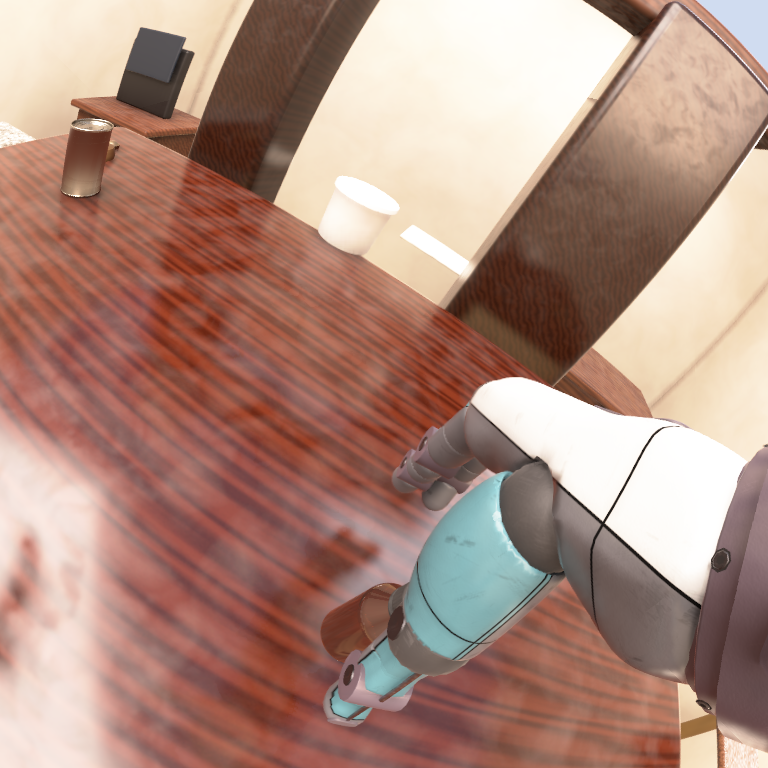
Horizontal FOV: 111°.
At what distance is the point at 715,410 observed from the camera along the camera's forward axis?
163.2cm

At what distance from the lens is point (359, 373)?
1.274 feet

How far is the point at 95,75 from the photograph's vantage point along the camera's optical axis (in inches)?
44.38

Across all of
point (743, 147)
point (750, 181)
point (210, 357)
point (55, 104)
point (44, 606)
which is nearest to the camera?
point (44, 606)

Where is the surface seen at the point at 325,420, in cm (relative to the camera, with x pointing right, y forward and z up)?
(-4.8, 32.3, -3.0)

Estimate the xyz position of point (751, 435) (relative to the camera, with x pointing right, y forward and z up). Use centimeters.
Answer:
(177.0, 131.8, -24.8)

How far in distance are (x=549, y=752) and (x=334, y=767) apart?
6.77 inches

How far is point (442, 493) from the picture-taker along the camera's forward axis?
243mm

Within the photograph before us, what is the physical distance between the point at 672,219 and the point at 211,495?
2.489 feet

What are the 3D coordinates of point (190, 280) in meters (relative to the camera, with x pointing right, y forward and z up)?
(-0.193, 0.355, 0.103)

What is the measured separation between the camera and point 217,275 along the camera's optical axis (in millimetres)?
382

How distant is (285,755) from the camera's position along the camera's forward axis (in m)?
0.137

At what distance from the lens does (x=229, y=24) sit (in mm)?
1572

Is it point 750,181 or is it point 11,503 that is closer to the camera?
point 11,503

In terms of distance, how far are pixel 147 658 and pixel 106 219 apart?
17.14 inches

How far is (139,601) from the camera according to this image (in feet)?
0.527

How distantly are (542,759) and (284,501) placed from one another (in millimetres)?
279

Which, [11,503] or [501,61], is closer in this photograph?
[11,503]

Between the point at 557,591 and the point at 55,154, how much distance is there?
33.77 inches

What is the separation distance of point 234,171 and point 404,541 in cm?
71.7

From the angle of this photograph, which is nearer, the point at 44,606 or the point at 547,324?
the point at 44,606

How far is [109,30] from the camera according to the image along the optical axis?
0.986m

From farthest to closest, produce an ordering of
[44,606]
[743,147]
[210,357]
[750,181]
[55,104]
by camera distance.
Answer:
[750,181], [55,104], [743,147], [210,357], [44,606]
